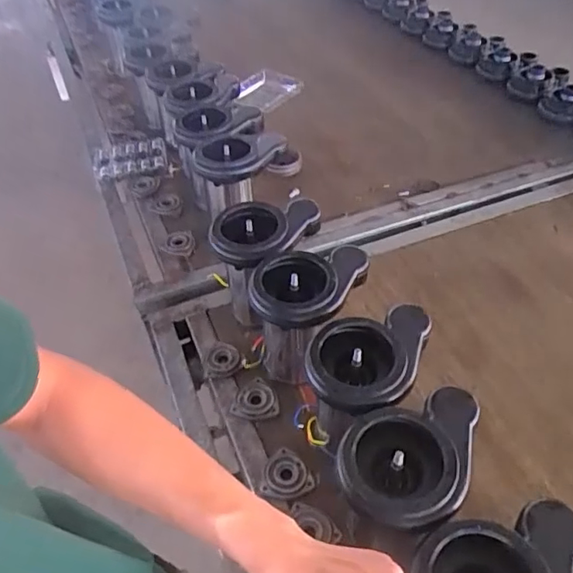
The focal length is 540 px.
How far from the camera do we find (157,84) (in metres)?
1.167

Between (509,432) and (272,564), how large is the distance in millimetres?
473

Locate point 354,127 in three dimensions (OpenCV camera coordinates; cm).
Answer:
(19.4, -45.5, 155.4)

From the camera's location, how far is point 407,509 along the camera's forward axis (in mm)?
496

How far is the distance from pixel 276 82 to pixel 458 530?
4.443ft

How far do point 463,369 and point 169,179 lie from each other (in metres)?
0.775

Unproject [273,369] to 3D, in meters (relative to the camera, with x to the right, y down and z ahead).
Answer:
(-0.019, 0.126, 0.825)

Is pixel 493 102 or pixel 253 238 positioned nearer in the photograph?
pixel 253 238

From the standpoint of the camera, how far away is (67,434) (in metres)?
0.436

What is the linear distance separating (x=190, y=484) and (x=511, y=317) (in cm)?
67.4

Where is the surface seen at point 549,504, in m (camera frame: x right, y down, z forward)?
(0.242, 0.200, 0.500)

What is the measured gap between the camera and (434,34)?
174.9 cm

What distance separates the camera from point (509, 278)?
3.206 feet

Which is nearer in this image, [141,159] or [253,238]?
[253,238]

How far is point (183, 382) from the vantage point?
85.4 cm

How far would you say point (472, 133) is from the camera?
1.359 meters

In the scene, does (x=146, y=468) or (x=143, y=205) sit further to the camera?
(x=143, y=205)

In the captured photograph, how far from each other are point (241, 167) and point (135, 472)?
0.598m

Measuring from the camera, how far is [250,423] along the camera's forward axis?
2.548 feet

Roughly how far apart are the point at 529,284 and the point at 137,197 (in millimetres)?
806

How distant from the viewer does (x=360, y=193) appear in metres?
1.200

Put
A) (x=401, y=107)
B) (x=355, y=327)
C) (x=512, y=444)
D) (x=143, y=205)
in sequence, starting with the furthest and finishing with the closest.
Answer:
(x=401, y=107), (x=143, y=205), (x=512, y=444), (x=355, y=327)

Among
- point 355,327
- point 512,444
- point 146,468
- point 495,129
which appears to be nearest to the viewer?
point 146,468
